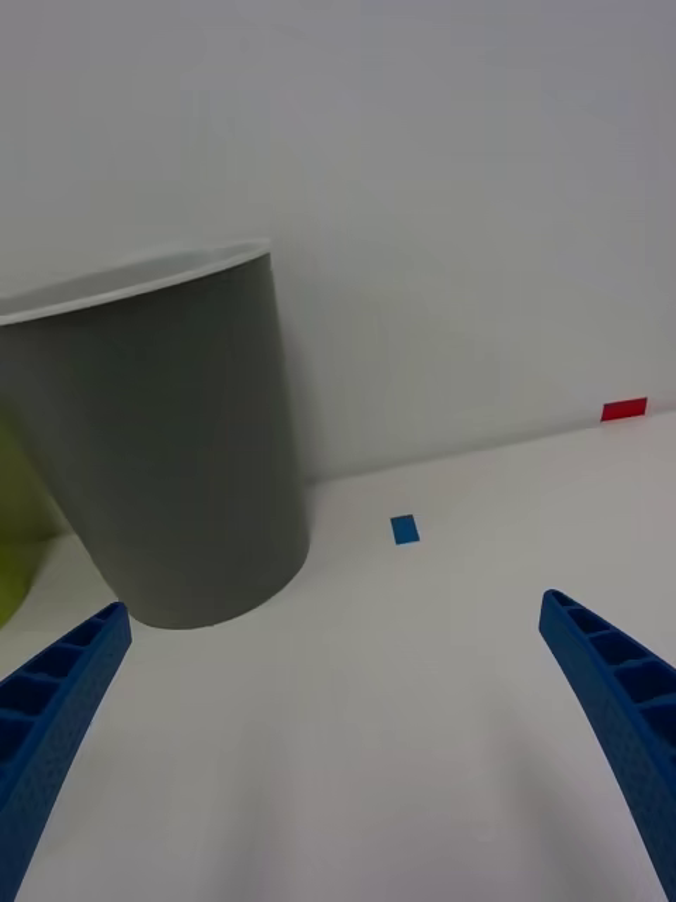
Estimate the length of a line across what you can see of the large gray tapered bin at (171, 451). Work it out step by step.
Physical span ≈ 28.2 cm
Opposite edges: (124, 264), (178, 629)
Span in pixels = √((178 − 124)² + (629 − 264)²) = 369 px
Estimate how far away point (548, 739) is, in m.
0.27
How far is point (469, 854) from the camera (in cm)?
22.9
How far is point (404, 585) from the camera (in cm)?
38.6
